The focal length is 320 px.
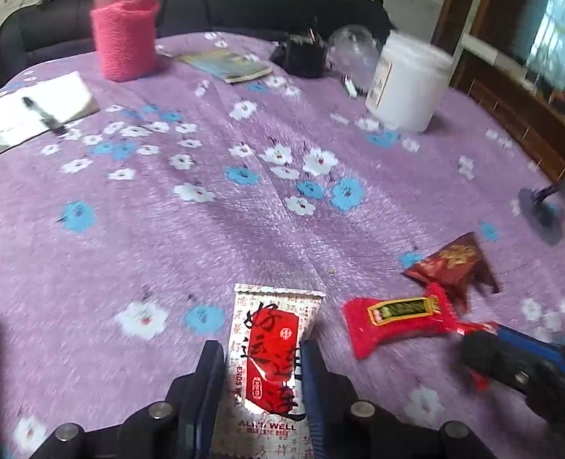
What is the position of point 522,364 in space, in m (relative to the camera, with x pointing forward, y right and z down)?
(0.099, 0.108, 0.054)

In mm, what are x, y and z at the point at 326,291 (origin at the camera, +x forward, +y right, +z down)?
(174, 25, 35)

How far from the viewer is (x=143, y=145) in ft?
0.769

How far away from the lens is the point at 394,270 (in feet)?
0.645

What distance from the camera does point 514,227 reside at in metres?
0.270

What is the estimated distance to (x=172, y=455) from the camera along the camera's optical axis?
2.21 inches

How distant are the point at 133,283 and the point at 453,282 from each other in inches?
7.45

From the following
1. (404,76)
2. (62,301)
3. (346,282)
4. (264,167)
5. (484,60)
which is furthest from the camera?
(484,60)

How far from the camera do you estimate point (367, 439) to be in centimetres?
6.3

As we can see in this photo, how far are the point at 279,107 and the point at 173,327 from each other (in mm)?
260

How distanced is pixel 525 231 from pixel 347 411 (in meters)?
0.324

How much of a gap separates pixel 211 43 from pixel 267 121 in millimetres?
294

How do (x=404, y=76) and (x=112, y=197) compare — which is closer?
(x=112, y=197)

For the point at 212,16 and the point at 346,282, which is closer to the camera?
the point at 346,282

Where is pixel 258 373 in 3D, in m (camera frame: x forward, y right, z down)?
(0.109, -0.008, 0.054)

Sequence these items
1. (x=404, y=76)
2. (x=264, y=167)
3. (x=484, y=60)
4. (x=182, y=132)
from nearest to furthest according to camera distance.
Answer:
(x=264, y=167) < (x=182, y=132) < (x=404, y=76) < (x=484, y=60)

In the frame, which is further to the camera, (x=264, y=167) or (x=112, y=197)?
(x=264, y=167)

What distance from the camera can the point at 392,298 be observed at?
18.0cm

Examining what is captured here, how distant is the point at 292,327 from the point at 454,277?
0.117m

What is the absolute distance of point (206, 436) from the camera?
0.219 ft

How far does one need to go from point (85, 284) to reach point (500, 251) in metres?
0.322

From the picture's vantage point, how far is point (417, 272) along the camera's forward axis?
193 millimetres

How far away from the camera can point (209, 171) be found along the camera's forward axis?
0.734ft
